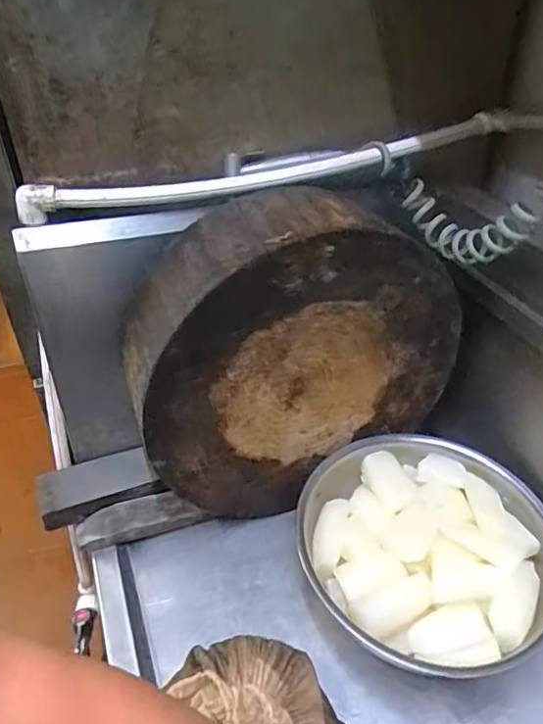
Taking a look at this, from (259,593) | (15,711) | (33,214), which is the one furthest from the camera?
(259,593)

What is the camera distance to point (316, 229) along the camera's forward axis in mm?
554

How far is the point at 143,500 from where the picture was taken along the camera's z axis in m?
0.79

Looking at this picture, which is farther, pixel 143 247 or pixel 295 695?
pixel 143 247

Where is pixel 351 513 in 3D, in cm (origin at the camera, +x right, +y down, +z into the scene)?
(10.4, 19.8, 71.4)

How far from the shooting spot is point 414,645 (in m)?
0.62

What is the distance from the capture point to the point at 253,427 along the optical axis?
0.69 m

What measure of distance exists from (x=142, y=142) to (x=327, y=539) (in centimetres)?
54.0

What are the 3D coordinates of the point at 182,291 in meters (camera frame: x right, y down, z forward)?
(-0.094, -0.075, 0.577)

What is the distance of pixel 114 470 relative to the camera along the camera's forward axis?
803 mm

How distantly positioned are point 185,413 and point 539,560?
0.47 meters

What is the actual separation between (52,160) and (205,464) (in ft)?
1.34

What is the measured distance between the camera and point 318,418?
2.415ft

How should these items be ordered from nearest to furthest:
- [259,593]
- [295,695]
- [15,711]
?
[15,711] → [295,695] → [259,593]

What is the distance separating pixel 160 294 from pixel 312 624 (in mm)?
441

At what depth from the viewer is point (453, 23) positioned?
0.71 metres

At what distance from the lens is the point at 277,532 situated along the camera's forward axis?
2.558 feet

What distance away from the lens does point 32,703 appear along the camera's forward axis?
28.2 cm

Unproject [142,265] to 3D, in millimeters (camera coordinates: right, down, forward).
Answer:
(-157, -117, 665)

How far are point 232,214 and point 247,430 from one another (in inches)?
10.43

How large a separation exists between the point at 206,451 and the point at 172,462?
4.4 cm

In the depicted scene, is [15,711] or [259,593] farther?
[259,593]

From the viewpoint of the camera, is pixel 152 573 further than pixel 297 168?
Yes
